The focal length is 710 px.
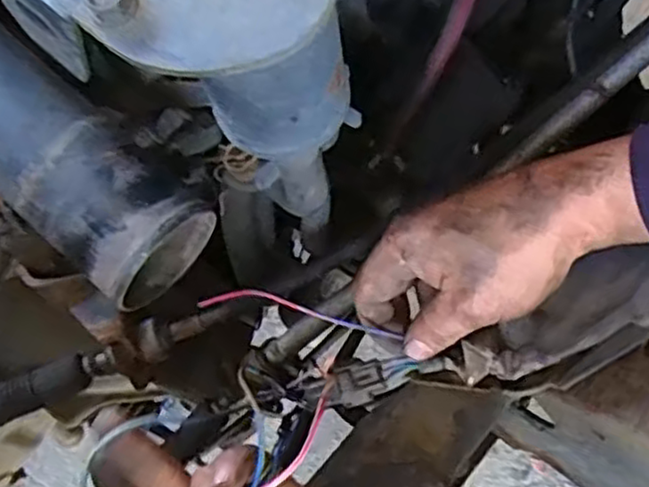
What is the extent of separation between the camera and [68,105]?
0.34 metres

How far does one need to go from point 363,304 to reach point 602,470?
199 millimetres

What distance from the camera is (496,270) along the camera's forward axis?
0.35 metres

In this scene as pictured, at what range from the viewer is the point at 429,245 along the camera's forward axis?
363mm

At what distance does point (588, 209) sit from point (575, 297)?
6.4cm

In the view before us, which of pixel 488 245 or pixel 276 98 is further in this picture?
pixel 488 245

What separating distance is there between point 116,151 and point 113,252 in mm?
48

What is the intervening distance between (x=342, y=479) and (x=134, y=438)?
0.15m

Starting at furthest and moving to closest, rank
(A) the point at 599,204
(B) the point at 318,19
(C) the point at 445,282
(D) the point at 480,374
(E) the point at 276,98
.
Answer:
1. (D) the point at 480,374
2. (C) the point at 445,282
3. (A) the point at 599,204
4. (E) the point at 276,98
5. (B) the point at 318,19

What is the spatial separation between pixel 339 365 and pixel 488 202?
0.14 metres

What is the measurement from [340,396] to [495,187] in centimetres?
15.0

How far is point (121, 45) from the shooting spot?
24.6 centimetres

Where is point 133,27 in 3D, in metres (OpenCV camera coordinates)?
(-0.066, -0.075, 0.246)

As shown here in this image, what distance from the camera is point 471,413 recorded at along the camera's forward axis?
1.506 feet

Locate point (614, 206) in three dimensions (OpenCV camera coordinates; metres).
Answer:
(0.135, -0.017, 0.328)

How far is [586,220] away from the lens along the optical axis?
336mm

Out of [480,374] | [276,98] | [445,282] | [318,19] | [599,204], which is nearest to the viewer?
[318,19]

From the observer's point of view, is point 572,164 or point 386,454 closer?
point 572,164

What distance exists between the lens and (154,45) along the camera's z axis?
0.804 feet

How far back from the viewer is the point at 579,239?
34.3 centimetres

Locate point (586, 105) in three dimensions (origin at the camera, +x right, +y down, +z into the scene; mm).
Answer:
(186, -98, 502)

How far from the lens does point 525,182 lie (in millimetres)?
350

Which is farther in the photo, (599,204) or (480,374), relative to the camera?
(480,374)
